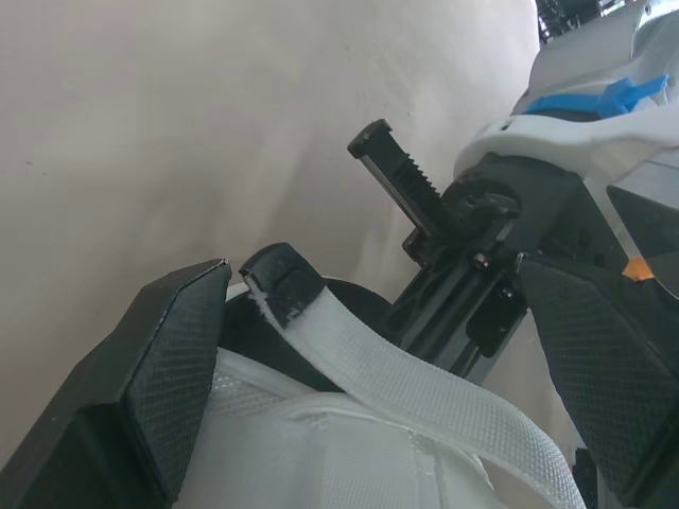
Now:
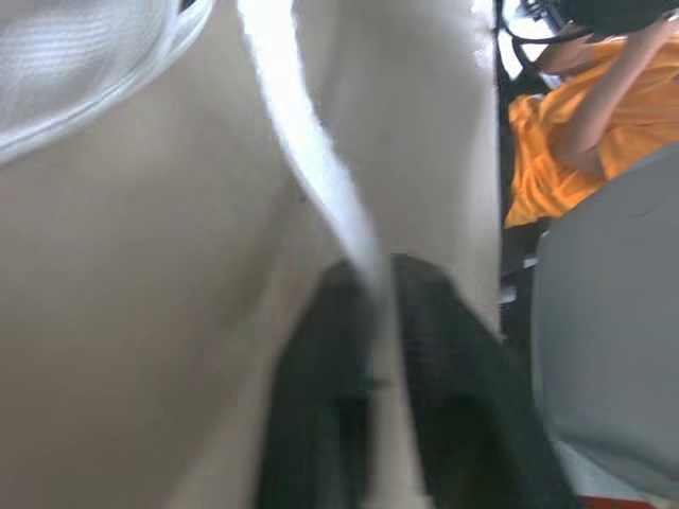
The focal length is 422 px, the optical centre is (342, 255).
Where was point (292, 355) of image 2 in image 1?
on the gripper
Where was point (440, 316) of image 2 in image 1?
on the gripper
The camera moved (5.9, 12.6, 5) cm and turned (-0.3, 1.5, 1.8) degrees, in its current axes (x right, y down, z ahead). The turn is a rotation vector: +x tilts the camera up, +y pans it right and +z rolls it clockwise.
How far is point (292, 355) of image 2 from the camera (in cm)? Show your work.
Same point in image 1: it moves with the camera, so can't triangulate
Depth by eye ≈ 7.0 cm
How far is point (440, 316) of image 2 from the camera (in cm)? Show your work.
Same point in image 1: it moves with the camera, so can't triangulate
Depth by eye ≈ 7.2 cm
